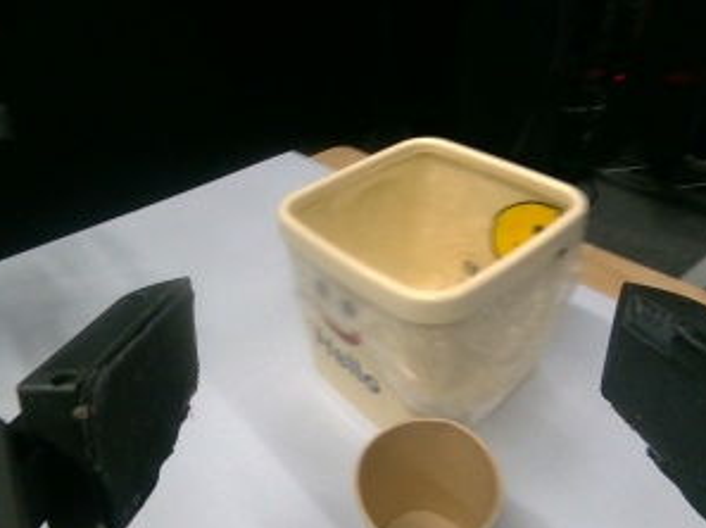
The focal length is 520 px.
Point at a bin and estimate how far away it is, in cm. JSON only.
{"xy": [429, 272], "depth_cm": 45.9}
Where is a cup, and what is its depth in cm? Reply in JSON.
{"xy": [429, 493], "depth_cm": 31.1}
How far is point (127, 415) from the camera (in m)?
0.07
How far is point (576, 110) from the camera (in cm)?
175.5
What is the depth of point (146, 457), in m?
0.08
